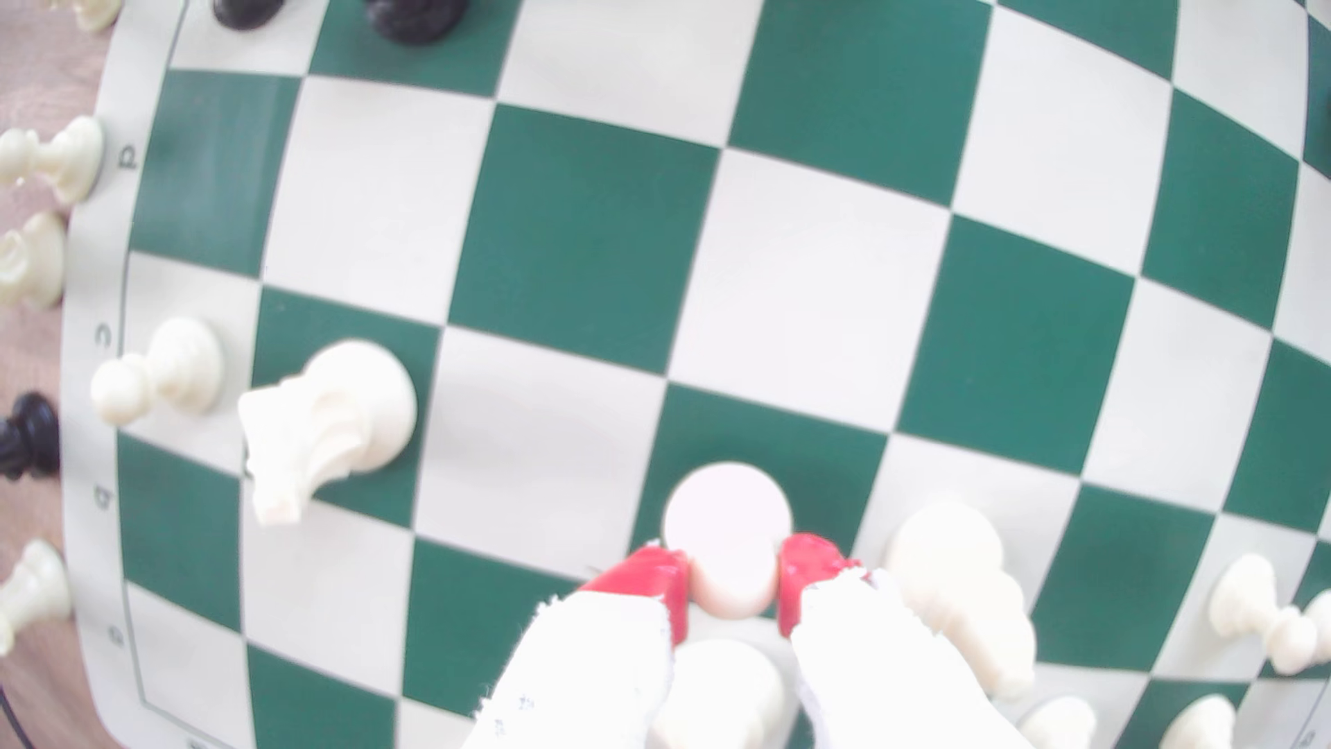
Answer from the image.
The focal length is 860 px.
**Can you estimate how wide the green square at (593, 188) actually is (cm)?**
3.6

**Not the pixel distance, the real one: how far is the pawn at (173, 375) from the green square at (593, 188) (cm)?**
8.2

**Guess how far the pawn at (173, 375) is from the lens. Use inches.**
4.9

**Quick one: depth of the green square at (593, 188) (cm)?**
13.0

